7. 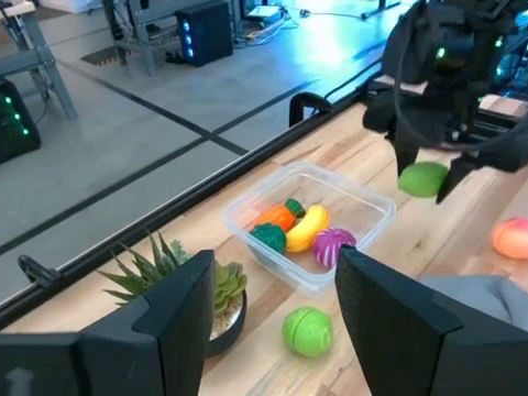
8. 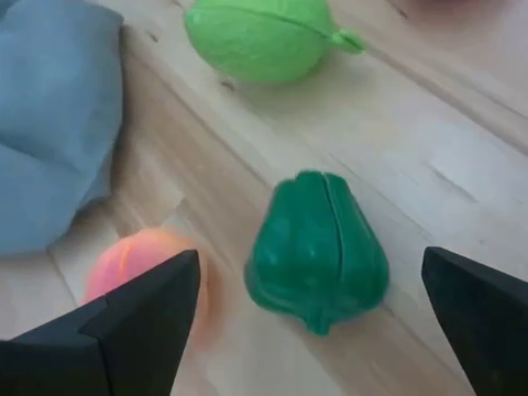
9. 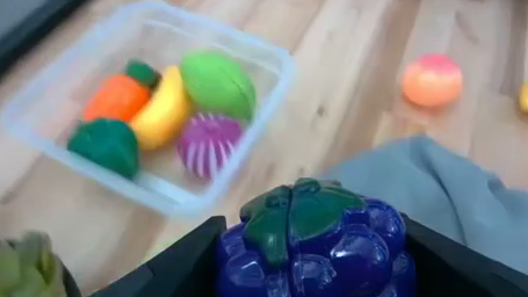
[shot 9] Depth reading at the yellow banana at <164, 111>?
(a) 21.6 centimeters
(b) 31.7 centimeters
b
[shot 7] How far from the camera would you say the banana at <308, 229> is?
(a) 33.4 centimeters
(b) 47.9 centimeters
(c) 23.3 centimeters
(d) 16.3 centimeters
b
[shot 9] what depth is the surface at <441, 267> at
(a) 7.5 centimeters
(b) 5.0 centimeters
a
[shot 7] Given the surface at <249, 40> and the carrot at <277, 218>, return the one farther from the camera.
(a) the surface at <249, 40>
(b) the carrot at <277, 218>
a
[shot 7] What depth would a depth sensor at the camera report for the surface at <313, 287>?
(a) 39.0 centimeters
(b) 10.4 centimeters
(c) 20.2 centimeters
a
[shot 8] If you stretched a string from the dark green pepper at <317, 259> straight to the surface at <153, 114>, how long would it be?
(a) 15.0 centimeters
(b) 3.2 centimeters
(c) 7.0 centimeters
a
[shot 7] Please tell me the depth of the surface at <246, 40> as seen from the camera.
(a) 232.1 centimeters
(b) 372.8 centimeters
b
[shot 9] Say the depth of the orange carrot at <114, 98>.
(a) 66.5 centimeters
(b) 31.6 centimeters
b
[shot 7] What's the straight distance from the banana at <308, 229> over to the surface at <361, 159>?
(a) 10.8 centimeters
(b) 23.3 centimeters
b
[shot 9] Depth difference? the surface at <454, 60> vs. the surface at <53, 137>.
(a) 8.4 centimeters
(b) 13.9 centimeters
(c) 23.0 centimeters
a
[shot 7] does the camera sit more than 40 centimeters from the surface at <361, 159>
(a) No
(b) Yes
b
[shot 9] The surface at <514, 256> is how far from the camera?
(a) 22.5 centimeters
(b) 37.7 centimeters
a
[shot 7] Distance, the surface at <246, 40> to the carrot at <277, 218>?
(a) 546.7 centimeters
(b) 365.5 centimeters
b
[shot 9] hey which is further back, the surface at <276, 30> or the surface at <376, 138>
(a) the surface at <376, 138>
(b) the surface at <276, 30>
b
